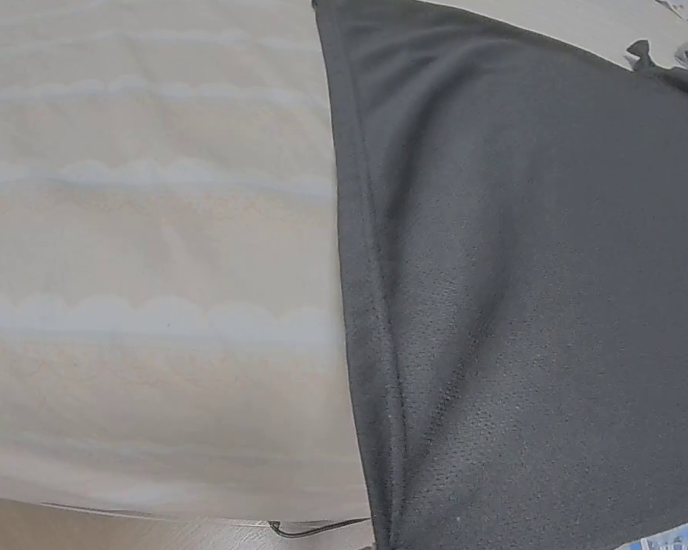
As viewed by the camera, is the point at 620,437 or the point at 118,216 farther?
the point at 118,216

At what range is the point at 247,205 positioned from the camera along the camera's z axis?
0.18m

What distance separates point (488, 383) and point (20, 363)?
0.19 m

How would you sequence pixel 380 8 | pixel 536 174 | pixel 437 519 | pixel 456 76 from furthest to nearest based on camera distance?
pixel 380 8, pixel 456 76, pixel 536 174, pixel 437 519

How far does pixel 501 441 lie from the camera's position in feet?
0.43

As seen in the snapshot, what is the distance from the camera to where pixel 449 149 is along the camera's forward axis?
0.22 metres

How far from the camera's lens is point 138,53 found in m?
0.25

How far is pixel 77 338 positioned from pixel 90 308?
0.01 m

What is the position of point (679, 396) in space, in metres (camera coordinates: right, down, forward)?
(0.167, 0.054, 0.155)

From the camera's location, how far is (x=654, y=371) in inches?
6.30

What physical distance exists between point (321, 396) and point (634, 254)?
0.19 metres

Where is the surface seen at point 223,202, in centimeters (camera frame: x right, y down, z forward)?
(-5.5, -3.4, 18.4)

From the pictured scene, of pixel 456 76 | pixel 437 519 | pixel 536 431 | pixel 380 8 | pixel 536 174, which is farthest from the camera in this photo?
pixel 380 8

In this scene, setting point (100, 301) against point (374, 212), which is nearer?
point (100, 301)

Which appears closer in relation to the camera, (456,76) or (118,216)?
(118,216)

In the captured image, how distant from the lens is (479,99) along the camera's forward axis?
0.840ft

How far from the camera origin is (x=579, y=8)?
55.6 cm

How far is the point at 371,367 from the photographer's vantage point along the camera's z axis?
0.14 metres

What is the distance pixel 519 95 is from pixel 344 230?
0.610 feet

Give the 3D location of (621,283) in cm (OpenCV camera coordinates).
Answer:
(14.6, 0.0, 18.6)

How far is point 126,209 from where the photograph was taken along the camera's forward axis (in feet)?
0.57

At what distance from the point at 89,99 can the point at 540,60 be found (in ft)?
1.11

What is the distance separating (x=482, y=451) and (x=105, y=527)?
20.99 inches
